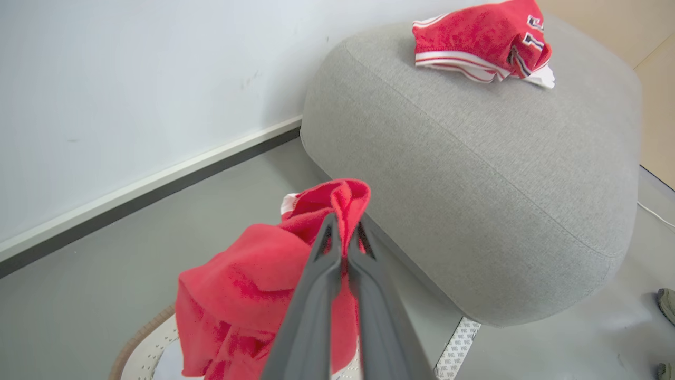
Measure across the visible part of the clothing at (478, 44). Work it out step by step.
Physical size ≈ 16.9 cm
Edges: (416, 44), (547, 44)
Size in the image = 547 - 416 = 131 px
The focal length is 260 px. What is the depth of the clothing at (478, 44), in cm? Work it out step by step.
Distance from the camera = focal length × physical size / size in the image = 260 × 16.9 / 131 = 33.5 cm
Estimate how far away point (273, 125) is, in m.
0.65
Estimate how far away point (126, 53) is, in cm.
32.7
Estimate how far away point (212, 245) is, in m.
0.52
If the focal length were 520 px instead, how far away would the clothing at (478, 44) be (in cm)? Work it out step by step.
Distance from the camera = focal length × physical size / size in the image = 520 × 16.9 / 131 = 67.1 cm
